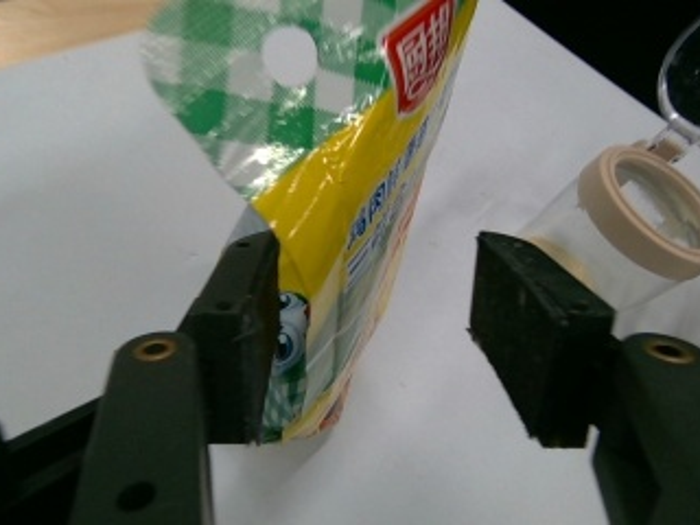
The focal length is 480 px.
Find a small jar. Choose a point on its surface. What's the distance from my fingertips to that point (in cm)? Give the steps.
Where the fingertips would meet: pixel (372, 271), depth ≈ 11.2 cm
Small jar: pixel (631, 230), depth ≈ 22.8 cm
Ahead = object depth − fingertip depth = 22.8 − 11.2 = 11.6 cm
Right of the fingertips ≈ 13.5 cm
Down from the fingertips ≈ -1.8 cm
Total distance = √(ahead² + right² + down²) = √(11.6² + 13.5² + (-1.8)²) = 17.9 cm
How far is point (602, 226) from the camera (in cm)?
23.8
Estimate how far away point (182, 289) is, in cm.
23.3
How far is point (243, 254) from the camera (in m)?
0.092
